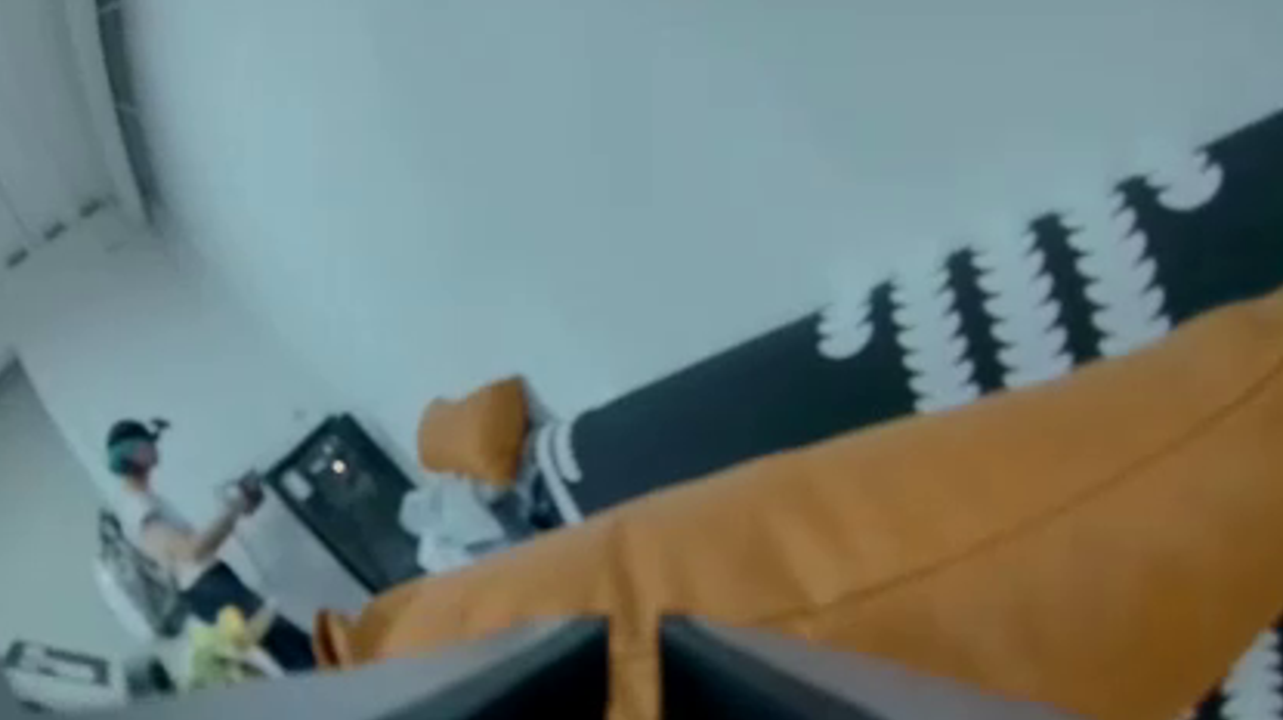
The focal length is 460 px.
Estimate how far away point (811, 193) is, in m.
0.350
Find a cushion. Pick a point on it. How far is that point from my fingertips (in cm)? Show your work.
Where the fingertips would meet: pixel (591, 609), depth: about 10.7 cm
Cushion: pixel (474, 434), depth: about 75.4 cm
Forward = object depth - fingertip depth = 75.4 - 10.7 = 64.7 cm
Right of the fingertips: about -23.6 cm
Down from the fingertips: about 1.9 cm
Distance = sqrt(forward^2 + right^2 + down^2) = sqrt(64.7^2 + (-23.6)^2 + 1.9^2) = 68.9 cm
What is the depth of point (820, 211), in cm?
35.5
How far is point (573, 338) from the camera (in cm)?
63.4
